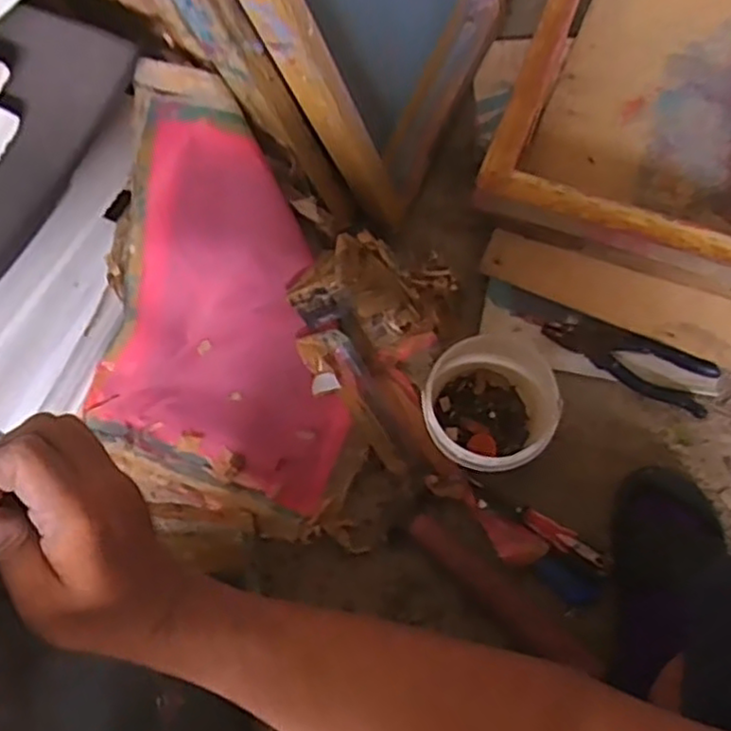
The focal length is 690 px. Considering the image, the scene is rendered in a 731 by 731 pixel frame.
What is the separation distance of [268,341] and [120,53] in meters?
0.312

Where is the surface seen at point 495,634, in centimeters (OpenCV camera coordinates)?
(13.1, 26.9, 69.1)

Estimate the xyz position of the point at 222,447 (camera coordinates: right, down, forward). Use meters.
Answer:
(-0.155, 0.090, 0.766)

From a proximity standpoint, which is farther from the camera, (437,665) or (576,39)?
(576,39)

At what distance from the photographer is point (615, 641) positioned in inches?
24.78

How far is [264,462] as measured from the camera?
751 mm

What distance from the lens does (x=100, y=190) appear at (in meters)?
0.668

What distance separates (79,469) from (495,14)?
2.434 feet

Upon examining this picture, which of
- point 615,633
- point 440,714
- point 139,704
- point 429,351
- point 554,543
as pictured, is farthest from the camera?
point 429,351

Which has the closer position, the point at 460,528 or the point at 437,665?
the point at 437,665

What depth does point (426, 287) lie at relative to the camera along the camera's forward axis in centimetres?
75.9

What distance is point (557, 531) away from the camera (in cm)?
70.6

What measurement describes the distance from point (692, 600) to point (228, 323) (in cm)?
52.6

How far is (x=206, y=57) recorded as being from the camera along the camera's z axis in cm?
63.6

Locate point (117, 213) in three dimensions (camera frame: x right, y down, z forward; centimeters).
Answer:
(-25.0, -15.5, 70.9)

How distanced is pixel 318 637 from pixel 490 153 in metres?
0.566

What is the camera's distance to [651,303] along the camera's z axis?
2.456ft

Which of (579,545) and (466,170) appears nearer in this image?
(579,545)

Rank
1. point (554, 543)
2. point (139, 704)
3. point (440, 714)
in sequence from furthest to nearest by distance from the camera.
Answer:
point (554, 543)
point (139, 704)
point (440, 714)

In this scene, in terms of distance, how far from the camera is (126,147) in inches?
25.97

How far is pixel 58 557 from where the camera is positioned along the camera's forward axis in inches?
13.36

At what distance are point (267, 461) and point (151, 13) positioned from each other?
0.446 meters

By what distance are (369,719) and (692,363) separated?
559 mm
